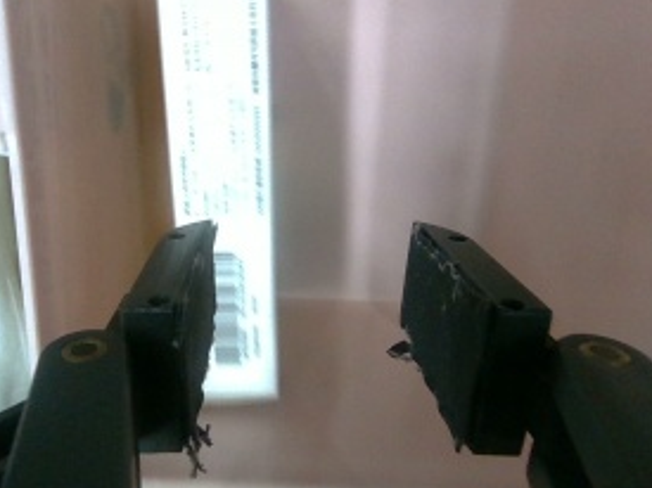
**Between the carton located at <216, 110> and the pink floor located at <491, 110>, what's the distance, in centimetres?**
14.0 centimetres

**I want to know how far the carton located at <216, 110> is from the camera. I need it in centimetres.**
13.4 centimetres

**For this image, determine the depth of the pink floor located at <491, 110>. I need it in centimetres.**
23.1 centimetres

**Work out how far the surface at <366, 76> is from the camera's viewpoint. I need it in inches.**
8.8 inches

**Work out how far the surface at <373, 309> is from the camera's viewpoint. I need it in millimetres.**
256 millimetres

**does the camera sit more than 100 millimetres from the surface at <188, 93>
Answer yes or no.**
Yes

